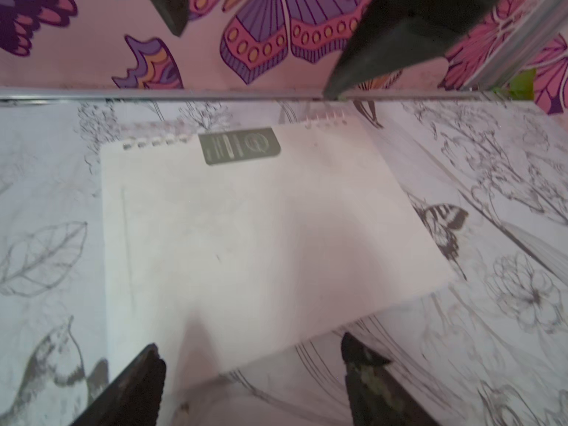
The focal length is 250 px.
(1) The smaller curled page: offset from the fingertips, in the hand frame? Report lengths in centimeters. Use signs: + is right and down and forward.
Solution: (+0.8, -0.7, +7.2)
